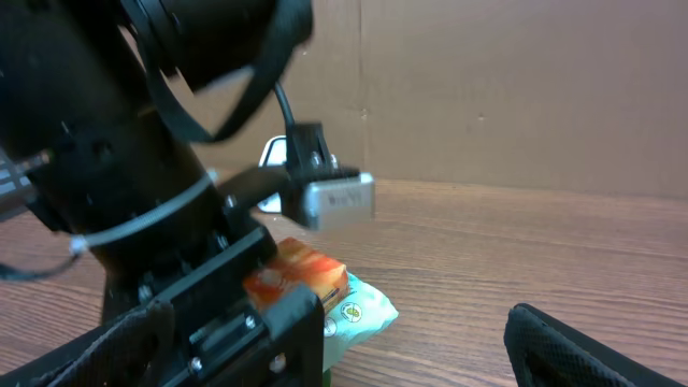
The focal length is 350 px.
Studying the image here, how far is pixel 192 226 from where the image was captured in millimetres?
139

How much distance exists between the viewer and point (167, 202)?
133 mm

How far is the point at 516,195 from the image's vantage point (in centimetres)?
55.2

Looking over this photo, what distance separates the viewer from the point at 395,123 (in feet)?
1.946

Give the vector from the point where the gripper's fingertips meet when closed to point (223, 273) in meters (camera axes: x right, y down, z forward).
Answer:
(-0.043, -0.005, 0.034)

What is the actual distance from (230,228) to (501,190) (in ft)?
1.726

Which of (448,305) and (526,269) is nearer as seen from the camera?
(448,305)

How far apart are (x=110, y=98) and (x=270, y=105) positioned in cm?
54.6

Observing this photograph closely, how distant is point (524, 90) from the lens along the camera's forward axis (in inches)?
20.26

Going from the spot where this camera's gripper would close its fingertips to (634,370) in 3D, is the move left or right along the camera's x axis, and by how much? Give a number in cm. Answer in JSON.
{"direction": "right", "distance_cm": 5.1}

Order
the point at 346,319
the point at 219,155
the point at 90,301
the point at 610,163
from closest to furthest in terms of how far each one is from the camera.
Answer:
the point at 346,319 → the point at 90,301 → the point at 610,163 → the point at 219,155

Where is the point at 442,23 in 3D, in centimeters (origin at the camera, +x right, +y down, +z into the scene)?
(14.9, -24.9, 51.1)

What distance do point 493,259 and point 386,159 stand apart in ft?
0.901

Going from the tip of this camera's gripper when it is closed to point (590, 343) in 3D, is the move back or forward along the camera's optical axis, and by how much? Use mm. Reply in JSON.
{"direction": "back", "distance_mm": 26}

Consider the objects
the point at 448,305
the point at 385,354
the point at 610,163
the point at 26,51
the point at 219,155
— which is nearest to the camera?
the point at 26,51

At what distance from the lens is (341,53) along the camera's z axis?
1.879 ft

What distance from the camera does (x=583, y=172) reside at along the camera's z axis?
21.09 inches

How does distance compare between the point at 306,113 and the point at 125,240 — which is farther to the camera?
the point at 306,113

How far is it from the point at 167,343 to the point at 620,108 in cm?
61.2

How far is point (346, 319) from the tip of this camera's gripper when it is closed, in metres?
0.105

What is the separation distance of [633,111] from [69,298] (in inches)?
29.83

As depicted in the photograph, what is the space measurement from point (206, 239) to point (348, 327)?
0.310 feet

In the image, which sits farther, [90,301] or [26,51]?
[90,301]

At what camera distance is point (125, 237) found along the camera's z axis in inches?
4.96

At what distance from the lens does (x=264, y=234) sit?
0.458 feet

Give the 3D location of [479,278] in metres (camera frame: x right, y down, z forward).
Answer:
(0.152, 0.095, 0.381)

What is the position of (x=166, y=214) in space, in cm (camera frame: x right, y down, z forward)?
(-6.6, 0.8, 13.1)
